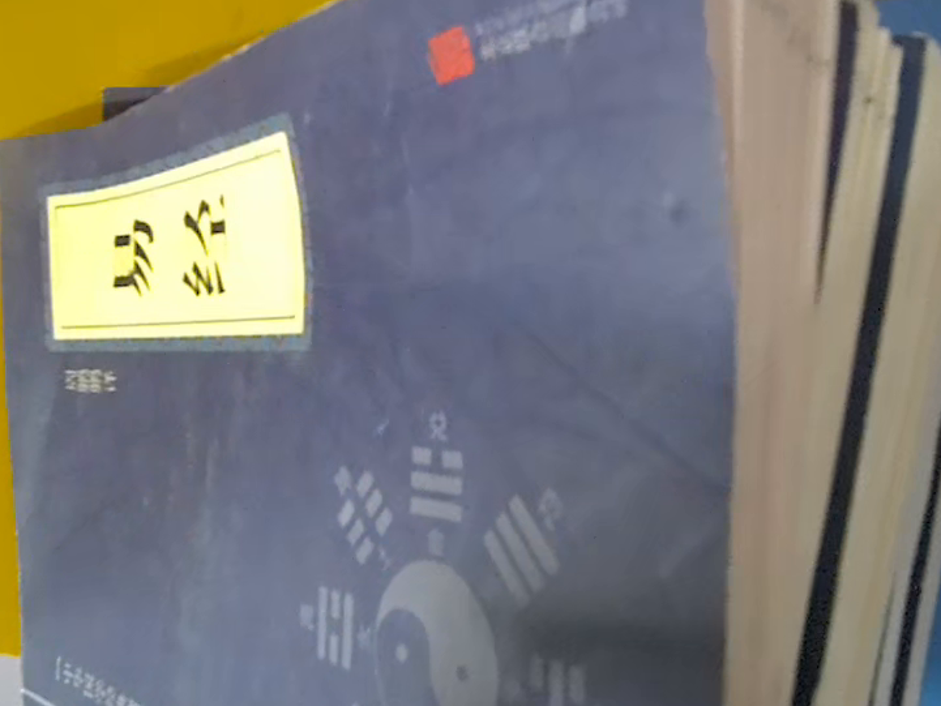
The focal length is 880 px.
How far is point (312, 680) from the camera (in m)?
0.12
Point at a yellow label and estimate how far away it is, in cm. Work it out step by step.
Position in the image: (175, 249)
Endpoints: (171, 169), (181, 339)
Apparent size = sqrt((181 - 171)^2 + (339 - 169)^2) = 170 px
Actual size ≈ 2.8 cm
Depth = focal length * actual size / apparent size = 880 * 2.8 / 170 = 14.5 cm
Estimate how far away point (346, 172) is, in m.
0.12
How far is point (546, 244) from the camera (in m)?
0.09
